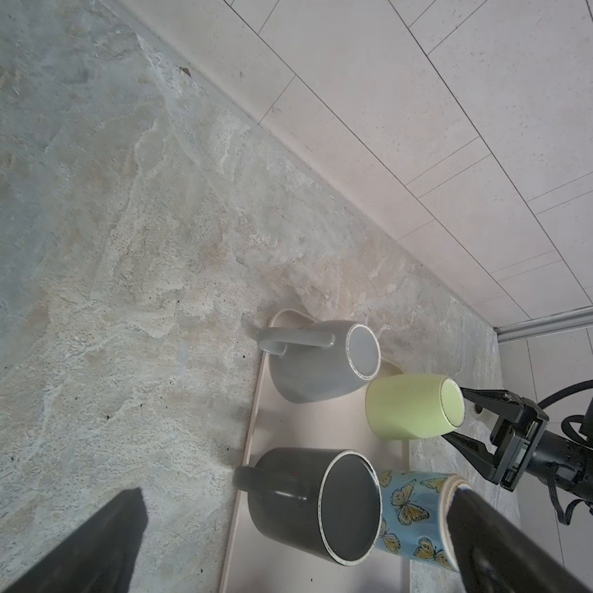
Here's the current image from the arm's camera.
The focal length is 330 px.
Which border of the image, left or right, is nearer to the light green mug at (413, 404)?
right
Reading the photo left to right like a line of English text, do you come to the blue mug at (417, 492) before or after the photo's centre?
after
